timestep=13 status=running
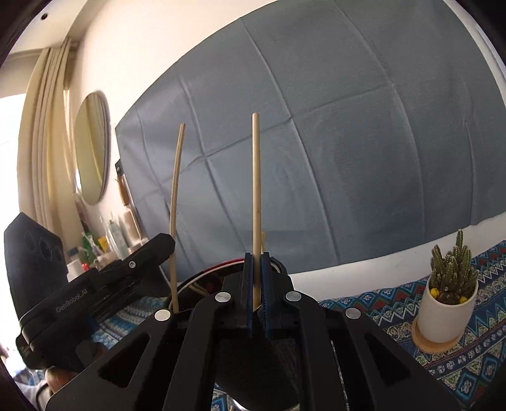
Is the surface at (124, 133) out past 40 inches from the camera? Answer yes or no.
no
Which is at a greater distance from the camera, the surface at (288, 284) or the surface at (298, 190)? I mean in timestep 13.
the surface at (298, 190)
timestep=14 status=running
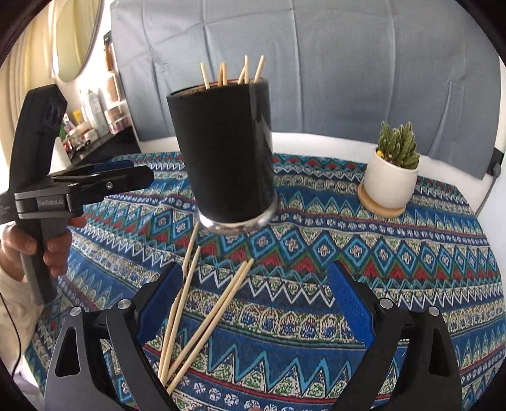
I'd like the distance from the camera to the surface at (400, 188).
7.7 inches
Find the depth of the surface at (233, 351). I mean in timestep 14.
5.2 inches
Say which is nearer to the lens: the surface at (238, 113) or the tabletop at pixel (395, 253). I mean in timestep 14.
the surface at (238, 113)
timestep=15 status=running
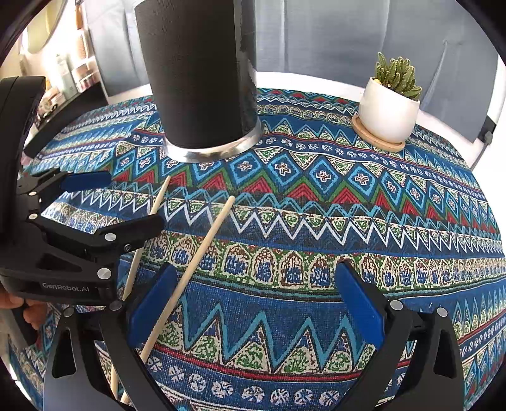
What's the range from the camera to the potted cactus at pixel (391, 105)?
6.0 inches
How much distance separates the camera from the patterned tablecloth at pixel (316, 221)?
5.4 inches
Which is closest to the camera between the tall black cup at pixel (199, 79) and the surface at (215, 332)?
the surface at (215, 332)
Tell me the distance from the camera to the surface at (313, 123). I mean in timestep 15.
8.7 inches
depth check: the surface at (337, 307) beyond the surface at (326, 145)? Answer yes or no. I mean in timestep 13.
no
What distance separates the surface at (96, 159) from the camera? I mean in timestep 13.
25.5 inches
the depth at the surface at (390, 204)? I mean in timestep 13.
11.5 inches
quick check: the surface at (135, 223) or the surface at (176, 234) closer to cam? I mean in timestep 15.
the surface at (135, 223)
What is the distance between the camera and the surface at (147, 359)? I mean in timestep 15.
3.1 inches
